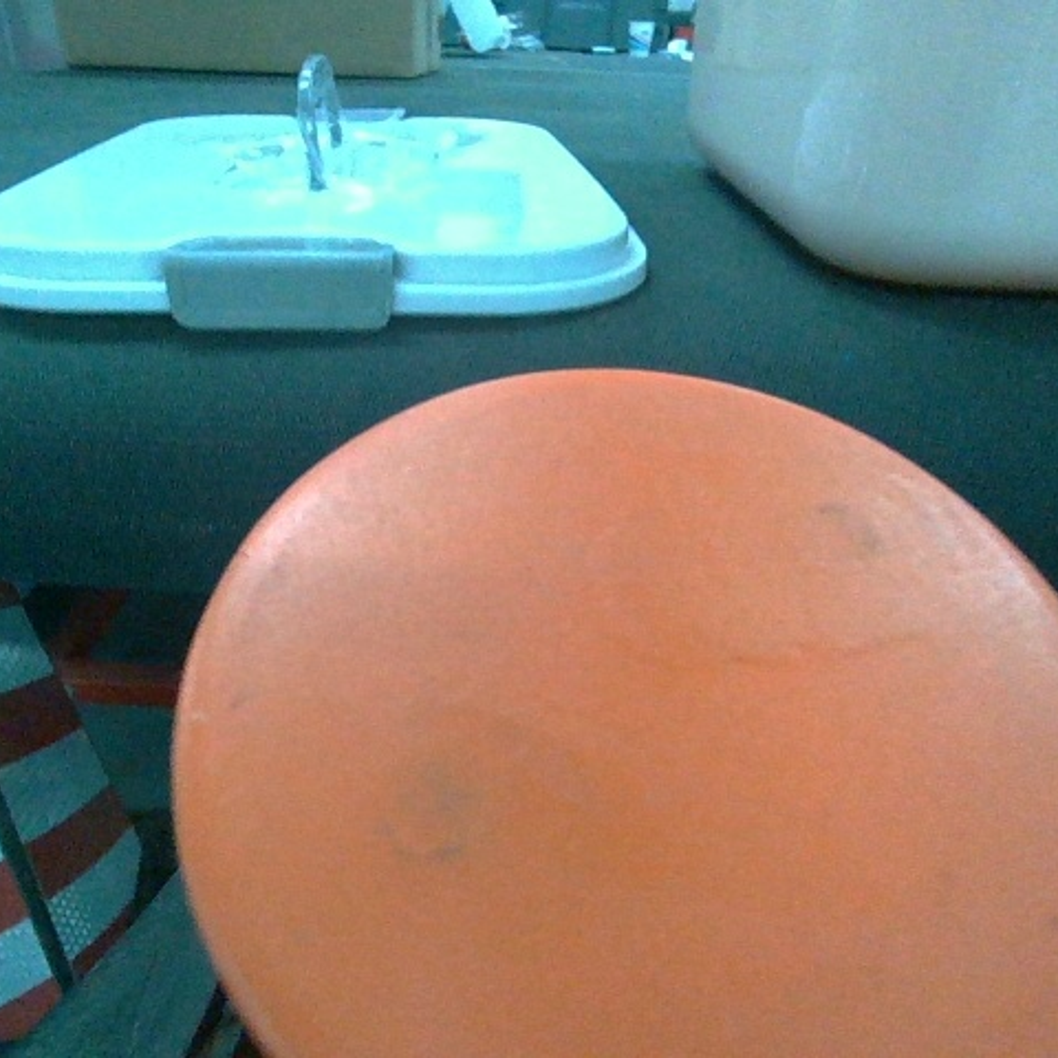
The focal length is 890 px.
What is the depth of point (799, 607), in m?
0.069
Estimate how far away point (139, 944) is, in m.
0.081
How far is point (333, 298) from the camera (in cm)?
25.1
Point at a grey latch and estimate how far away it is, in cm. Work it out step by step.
Position in the image: (274, 281)
Endpoints: (166, 283), (393, 283)
Size in pixels = 393 - 166 = 227 px
Real size: about 6.4 cm
Depth = focal length * real size / size in pixels = 890 * 6.4 / 227 = 25.1 cm
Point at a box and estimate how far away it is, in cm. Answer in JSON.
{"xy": [371, 38], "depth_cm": 108.0}
